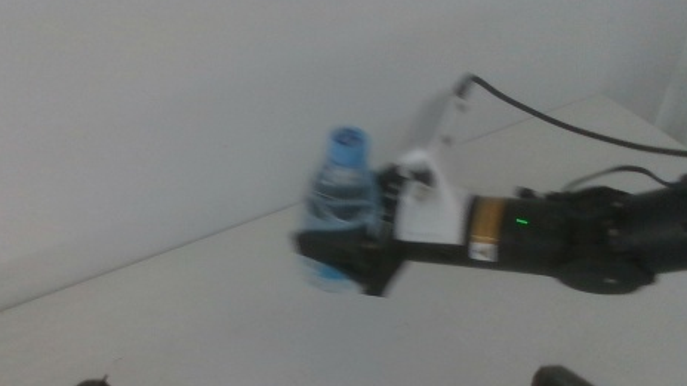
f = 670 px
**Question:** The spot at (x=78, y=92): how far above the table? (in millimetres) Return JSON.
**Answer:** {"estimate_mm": 217}

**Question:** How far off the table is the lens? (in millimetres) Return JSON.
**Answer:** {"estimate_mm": 513}

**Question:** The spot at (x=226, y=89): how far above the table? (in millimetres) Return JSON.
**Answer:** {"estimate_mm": 177}

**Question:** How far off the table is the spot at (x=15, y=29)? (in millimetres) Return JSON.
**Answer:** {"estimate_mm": 283}

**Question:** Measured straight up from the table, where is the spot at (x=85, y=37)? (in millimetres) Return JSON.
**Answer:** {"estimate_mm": 263}

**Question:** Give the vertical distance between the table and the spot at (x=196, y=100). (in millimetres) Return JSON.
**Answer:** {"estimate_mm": 175}

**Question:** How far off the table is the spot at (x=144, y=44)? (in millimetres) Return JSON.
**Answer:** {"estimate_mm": 242}

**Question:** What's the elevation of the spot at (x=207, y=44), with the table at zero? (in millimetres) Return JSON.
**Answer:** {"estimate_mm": 227}

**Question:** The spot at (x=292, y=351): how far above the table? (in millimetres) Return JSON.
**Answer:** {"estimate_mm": 0}

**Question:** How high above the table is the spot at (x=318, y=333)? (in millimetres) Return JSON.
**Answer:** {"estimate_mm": 0}

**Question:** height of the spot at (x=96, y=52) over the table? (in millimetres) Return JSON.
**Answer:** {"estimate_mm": 248}

